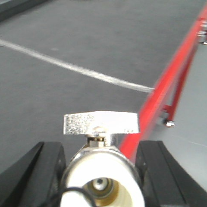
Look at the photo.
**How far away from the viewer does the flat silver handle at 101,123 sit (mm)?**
121 mm from the camera.

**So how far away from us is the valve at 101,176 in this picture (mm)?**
Its depth is about 95 mm.

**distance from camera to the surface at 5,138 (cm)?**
51.0 cm from the camera.

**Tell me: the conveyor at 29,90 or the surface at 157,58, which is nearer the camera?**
Should be the conveyor at 29,90.

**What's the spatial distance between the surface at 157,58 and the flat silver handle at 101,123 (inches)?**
I get 27.1 in.

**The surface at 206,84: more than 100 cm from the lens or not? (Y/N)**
Y

